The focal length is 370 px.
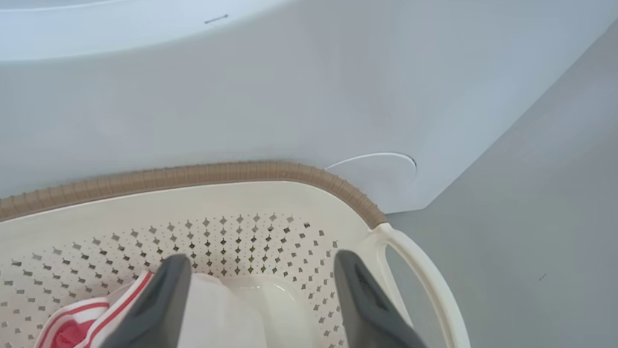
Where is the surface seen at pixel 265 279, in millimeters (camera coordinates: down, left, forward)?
(98, 40, 327)

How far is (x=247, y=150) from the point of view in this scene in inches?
8.93

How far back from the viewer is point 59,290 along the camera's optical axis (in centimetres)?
24.5

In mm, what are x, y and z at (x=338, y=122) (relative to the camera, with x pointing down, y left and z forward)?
(-30, -17, 229)

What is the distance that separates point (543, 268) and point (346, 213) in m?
0.316

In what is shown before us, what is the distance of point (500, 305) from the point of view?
0.388m

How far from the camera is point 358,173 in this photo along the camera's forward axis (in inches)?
11.35

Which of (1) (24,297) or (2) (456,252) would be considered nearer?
(1) (24,297)

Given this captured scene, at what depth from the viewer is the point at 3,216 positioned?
185 mm

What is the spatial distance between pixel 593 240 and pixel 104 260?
0.550 meters

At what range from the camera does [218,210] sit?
0.251 m

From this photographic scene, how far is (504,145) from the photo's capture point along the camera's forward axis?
0.528 m

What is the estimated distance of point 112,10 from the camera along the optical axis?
148 mm

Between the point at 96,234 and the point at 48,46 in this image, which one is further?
the point at 96,234

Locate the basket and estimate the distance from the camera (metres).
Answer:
(110, 189), 0.207 metres

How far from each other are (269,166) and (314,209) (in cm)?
4.5

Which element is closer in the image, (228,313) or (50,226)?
(50,226)

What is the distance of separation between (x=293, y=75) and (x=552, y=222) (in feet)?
1.425
